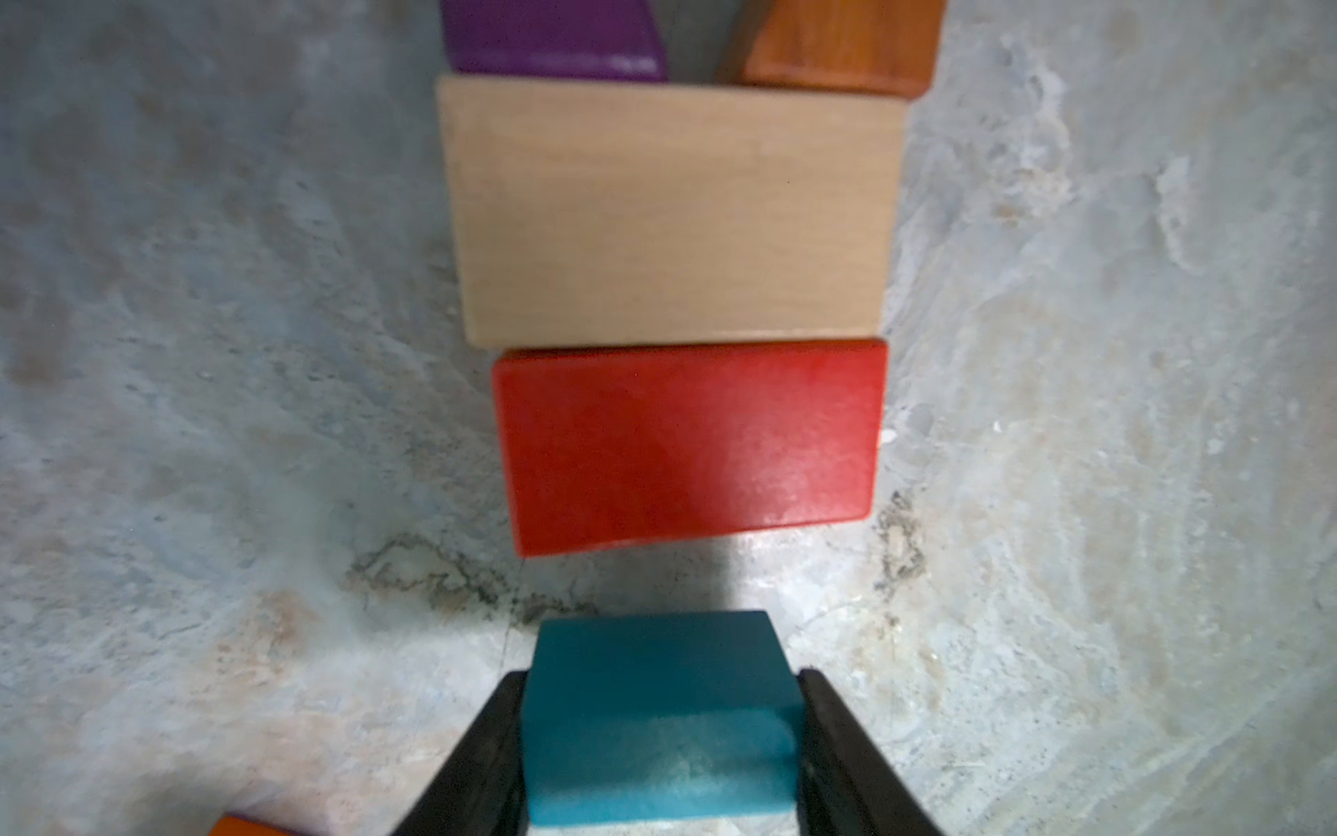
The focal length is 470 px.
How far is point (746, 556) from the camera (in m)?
0.112
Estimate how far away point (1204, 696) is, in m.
0.157
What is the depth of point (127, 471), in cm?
8.6
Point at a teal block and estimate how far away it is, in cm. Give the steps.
Position in the image: (661, 712)
Opposite edges: (521, 724), (804, 711)
Apparent span = √((804 − 521)² + (724 − 711)²) = 283 px
Actual span ≈ 4.9 cm
Depth = focal length × actual span / apparent span = 470 × 4.9 / 283 = 8.1 cm
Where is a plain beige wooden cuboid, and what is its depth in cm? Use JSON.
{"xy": [661, 213], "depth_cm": 6.0}
